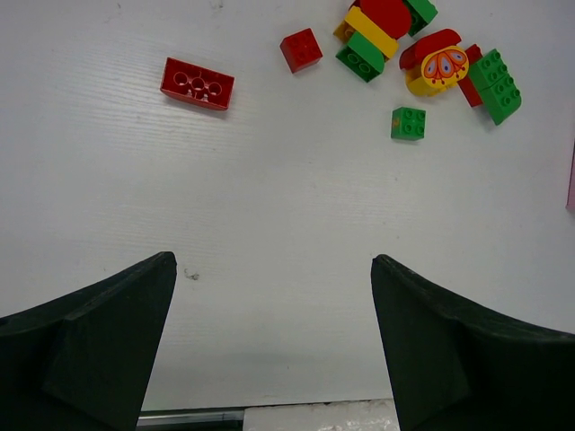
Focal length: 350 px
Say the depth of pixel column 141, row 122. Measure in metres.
0.335 metres

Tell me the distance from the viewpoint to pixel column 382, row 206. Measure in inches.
15.8 inches

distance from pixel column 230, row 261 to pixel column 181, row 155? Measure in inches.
4.6 inches

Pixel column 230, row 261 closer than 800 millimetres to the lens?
yes

